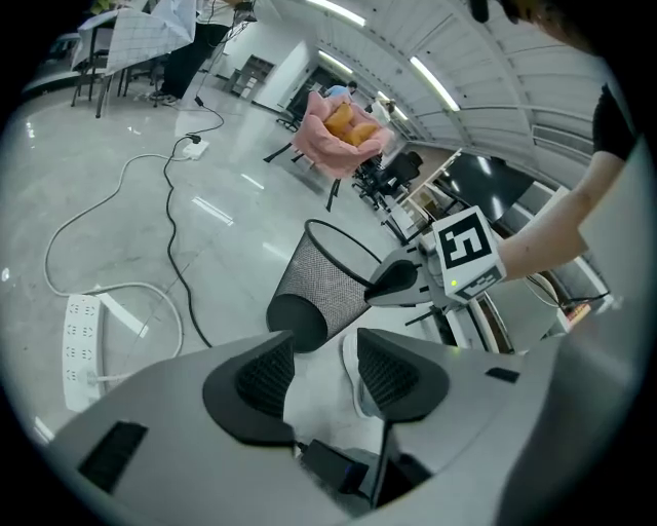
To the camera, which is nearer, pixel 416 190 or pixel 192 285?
pixel 192 285

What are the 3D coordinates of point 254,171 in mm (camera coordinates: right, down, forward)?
(-440, -530, 821)

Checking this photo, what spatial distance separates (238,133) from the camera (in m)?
1.05

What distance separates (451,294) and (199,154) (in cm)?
101.7

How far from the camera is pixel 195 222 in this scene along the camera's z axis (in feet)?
1.34

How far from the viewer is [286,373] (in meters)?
0.08

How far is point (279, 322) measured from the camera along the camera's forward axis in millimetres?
305

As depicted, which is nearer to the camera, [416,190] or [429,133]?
[416,190]

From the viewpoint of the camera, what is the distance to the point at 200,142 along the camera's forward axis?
1.945ft

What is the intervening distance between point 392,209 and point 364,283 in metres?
4.04

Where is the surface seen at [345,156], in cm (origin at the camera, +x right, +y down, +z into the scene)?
(12.2, -65.6, 89.4)

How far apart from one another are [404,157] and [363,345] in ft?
8.85

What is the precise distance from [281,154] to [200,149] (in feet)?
3.00

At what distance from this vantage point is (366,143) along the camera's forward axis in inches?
33.99

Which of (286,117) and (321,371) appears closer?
(321,371)

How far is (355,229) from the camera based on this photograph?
1.32m

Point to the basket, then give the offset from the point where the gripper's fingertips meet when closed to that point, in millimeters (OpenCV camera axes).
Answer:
[320, 279], offset (-17, -18, 138)

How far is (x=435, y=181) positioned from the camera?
1880 mm
